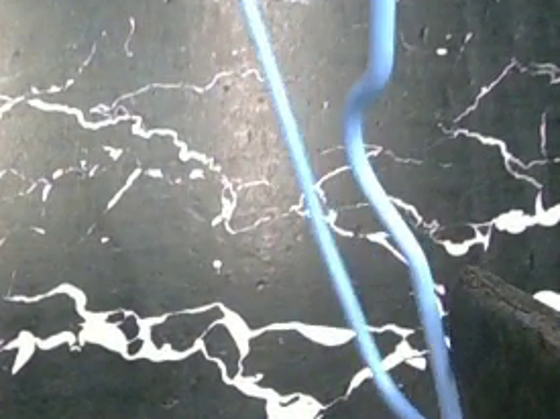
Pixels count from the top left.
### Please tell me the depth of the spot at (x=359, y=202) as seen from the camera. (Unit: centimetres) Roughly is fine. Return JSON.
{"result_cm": 29}

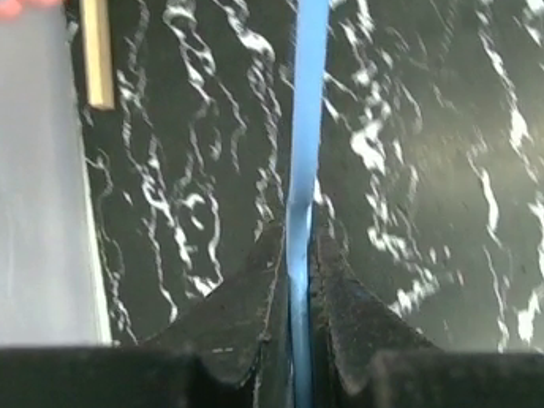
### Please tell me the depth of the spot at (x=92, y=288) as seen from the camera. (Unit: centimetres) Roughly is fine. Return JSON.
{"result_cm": 58}

